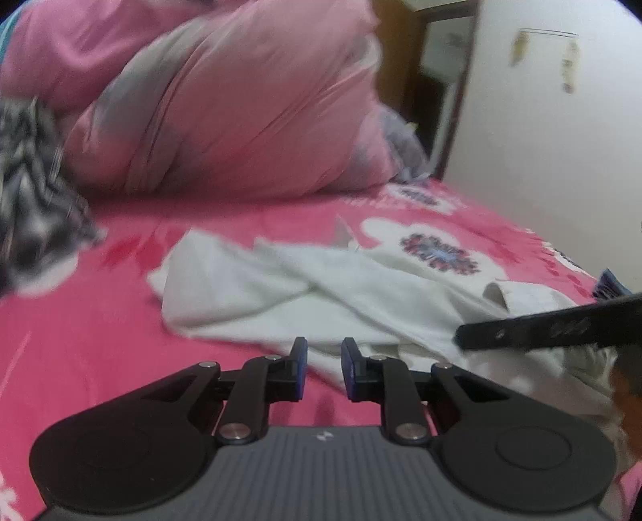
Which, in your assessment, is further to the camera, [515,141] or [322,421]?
[515,141]

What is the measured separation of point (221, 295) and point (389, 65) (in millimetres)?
3001

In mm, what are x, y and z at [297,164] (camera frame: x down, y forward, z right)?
(-178, 473, -44)

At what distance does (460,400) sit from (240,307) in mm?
172

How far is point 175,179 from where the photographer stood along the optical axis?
0.41 meters

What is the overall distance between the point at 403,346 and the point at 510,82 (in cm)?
209.9

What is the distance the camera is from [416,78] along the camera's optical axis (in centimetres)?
245.9

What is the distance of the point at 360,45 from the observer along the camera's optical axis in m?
0.41

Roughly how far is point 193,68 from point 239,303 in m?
0.30

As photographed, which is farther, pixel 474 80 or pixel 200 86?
pixel 474 80

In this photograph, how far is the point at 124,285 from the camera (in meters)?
0.23

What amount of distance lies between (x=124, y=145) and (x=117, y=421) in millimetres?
404

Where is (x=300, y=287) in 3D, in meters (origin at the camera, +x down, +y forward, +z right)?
(0.013, 0.234, -0.019)

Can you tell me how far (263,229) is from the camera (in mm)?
394

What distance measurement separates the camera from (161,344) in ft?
0.61

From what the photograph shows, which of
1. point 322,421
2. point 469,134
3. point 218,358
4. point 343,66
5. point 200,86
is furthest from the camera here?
point 469,134

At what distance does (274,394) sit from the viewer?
0.09 meters

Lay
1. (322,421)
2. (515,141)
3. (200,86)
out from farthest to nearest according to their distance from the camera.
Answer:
(515,141)
(200,86)
(322,421)

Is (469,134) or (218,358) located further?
(469,134)

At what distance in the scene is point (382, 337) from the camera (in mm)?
206

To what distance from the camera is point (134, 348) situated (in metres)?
0.17

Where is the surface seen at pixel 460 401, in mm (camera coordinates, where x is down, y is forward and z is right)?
(35, 68, 36)

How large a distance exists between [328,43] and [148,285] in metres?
0.41
